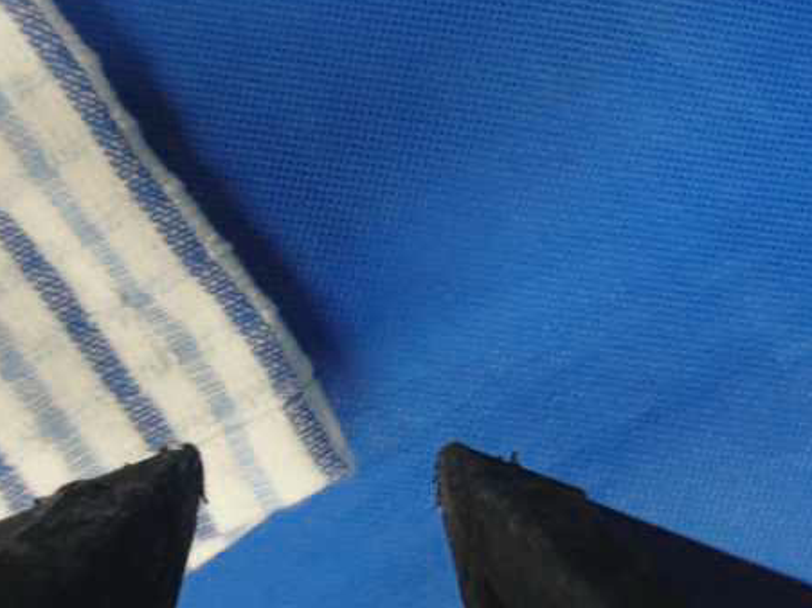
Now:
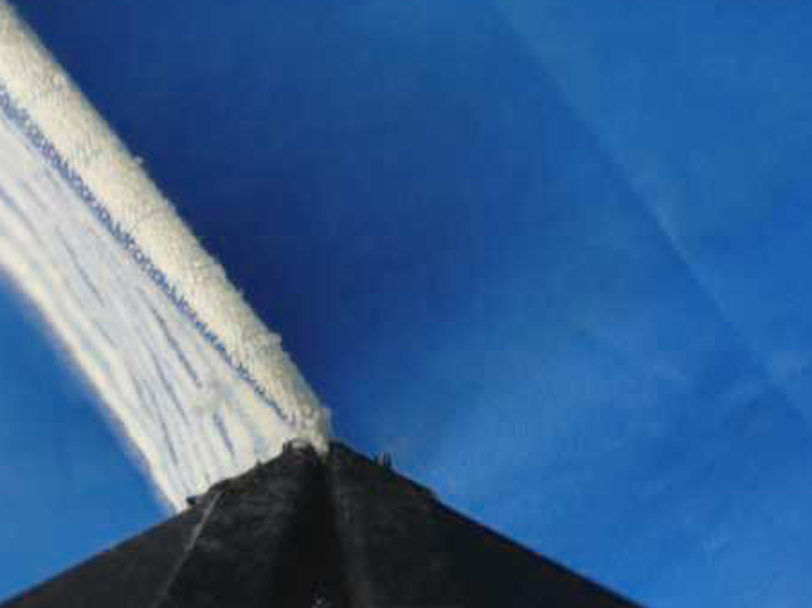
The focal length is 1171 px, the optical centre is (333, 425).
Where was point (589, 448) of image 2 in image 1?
[648, 245]
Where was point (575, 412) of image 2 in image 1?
[633, 193]
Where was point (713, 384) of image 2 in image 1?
out of view
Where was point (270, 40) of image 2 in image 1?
out of view
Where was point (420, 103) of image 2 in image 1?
out of view
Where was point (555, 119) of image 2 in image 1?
out of view
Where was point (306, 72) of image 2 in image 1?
out of view
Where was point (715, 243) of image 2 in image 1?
out of view
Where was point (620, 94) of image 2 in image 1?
out of view
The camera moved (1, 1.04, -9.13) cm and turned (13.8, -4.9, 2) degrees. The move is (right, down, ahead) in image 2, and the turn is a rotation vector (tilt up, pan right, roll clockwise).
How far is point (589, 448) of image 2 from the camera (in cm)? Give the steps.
Match in image 1: (648, 245)
Lens distortion: small
Corrected for the turn = (648, 245) rotated by (-13.8, 4.9, -2) degrees = (753, 515)
Disparity in x = 753 - 589 = 164 px
Pixels from centre = 753 - 333 = 420 px
Depth = (focal length * move right - pixels from centre * move ahead) / disparity = (1171 * 1 - 420 * (-9.13)) / 164 = (1171 - (-3834.6)) / 164 = 5005.6 / 164 = 30.5 cm
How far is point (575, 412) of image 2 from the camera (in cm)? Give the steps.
Match in image 1: (633, 193)
Lens distortion: small
Corrected for the turn = (633, 193) rotated by (-13.8, 4.9, -2) degrees = (732, 464)
Disparity in x = 732 - 575 = 157 px
Pixels from centre = 732 - 333 = 399 px
Depth = (focal length * move right - pixels from centre * move ahead) / disparity = (1171 * 1 - 399 * (-9.13)) / 157 = (1171 - (-3642.87)) / 157 = 4813.87 / 157 = 30.7 cm
